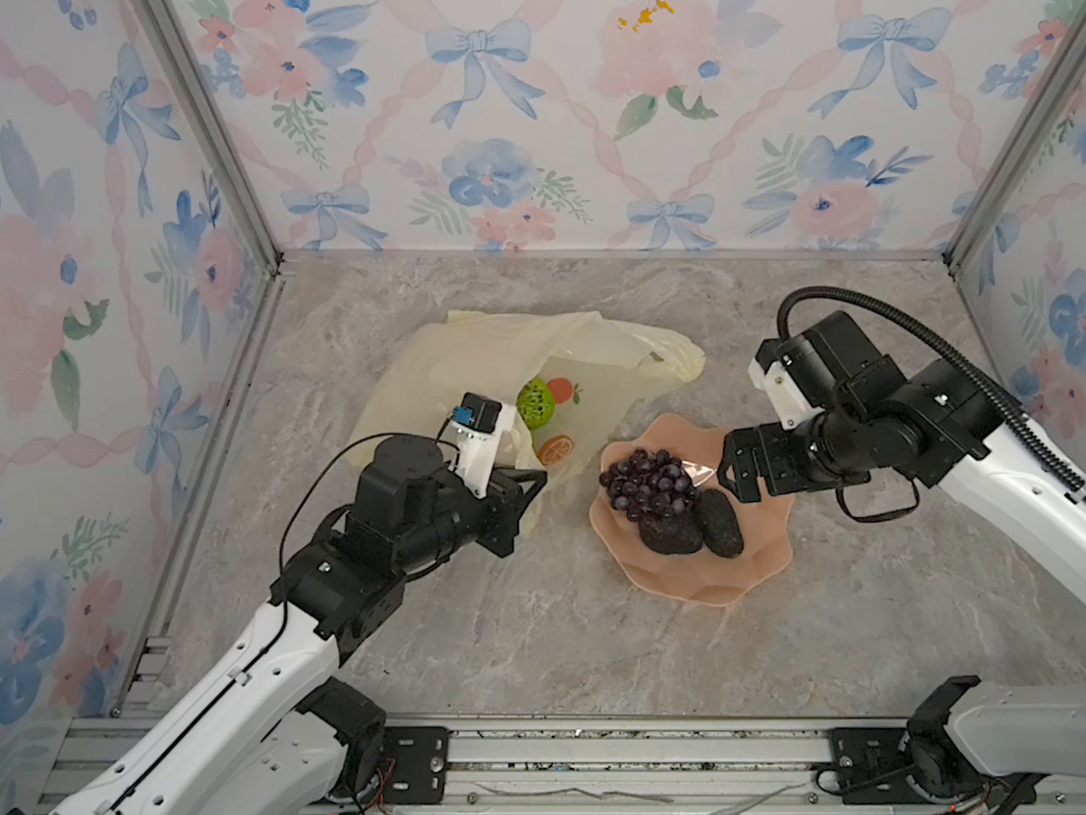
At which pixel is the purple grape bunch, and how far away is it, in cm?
(656, 484), 89.7 cm
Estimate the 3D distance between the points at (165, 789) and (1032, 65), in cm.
125.5
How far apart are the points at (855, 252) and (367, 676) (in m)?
1.026
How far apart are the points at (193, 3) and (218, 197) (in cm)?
29.9
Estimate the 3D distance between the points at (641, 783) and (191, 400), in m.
0.776
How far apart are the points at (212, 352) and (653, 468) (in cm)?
69.4
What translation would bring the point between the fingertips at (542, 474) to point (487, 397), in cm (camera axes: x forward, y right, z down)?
-7.8, -4.9, -8.9
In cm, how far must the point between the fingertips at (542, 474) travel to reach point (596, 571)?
20.3
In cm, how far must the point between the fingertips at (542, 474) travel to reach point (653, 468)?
20.5
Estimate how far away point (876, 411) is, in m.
0.522
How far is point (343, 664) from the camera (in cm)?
55.7
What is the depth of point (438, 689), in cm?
81.0
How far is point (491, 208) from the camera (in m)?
1.211
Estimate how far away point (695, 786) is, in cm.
75.1
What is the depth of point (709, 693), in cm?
81.0
